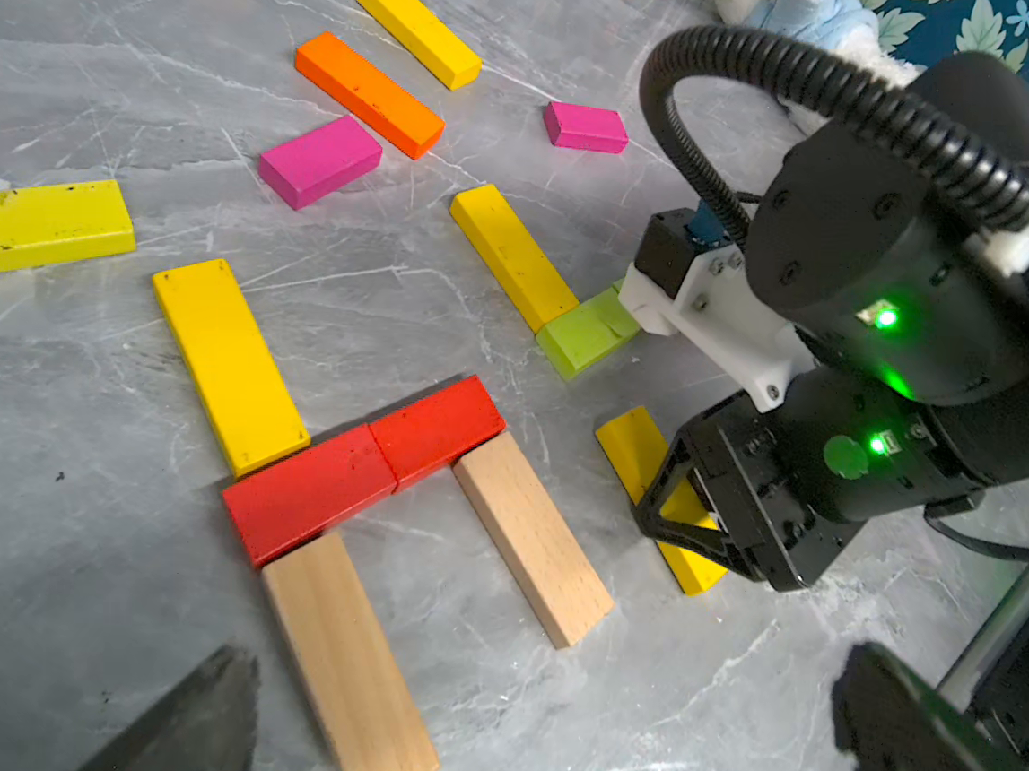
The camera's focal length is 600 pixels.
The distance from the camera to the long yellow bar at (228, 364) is 9.9 inches.
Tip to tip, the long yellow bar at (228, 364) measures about 3.6 inches.
